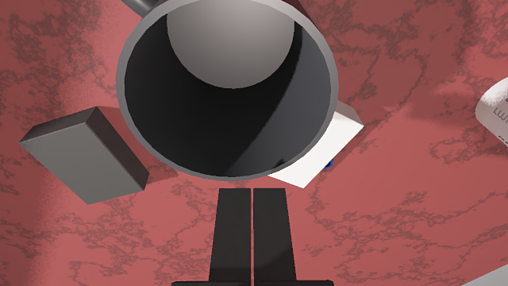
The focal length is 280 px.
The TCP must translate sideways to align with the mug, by 18 mm to the left.
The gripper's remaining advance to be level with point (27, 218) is 102 mm.
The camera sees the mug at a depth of 206 mm.
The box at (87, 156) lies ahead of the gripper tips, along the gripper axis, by 83 mm.
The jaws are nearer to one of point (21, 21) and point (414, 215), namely point (21, 21).
